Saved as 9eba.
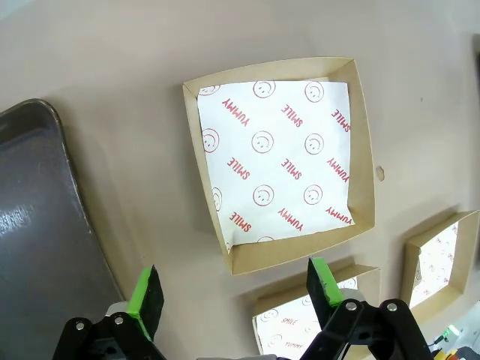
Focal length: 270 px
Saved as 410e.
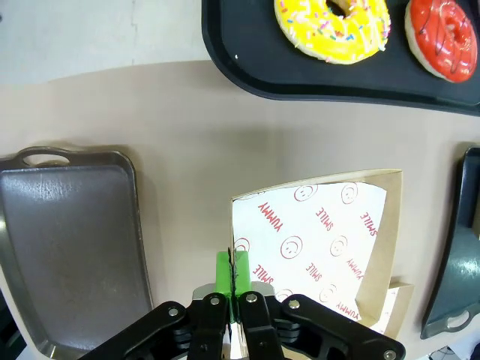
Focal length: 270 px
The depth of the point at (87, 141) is 0.316 meters.
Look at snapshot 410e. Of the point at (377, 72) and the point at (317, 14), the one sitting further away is the point at (377, 72).
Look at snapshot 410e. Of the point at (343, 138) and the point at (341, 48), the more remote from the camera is the point at (343, 138).
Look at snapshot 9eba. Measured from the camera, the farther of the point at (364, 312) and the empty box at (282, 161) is the empty box at (282, 161).
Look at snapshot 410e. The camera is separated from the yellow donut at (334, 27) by 0.259 meters.
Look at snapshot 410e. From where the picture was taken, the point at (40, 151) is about 0.280 meters away.
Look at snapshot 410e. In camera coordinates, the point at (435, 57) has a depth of 0.267 meters.
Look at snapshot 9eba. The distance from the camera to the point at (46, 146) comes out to 0.179 meters.
